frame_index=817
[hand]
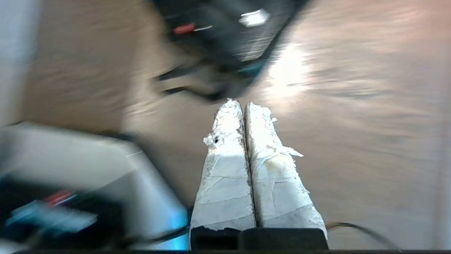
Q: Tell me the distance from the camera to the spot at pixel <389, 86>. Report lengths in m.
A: 0.606 metres
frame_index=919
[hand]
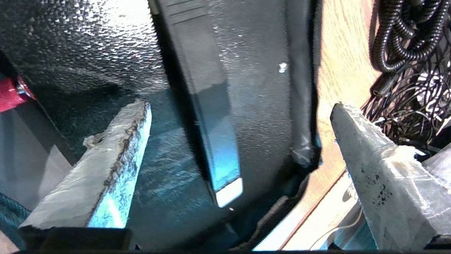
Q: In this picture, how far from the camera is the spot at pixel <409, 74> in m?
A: 0.564 metres
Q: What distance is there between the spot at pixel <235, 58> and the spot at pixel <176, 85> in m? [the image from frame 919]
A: 0.077 metres
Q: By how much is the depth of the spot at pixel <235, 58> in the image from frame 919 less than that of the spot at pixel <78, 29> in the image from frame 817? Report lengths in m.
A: 0.373 metres
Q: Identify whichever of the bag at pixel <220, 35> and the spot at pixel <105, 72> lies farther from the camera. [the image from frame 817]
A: the spot at pixel <105, 72>
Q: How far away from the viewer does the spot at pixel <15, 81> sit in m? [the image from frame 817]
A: 0.664 metres
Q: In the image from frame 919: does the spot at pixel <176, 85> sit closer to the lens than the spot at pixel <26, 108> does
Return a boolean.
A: false
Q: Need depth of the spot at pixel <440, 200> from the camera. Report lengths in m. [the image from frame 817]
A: 0.607 metres
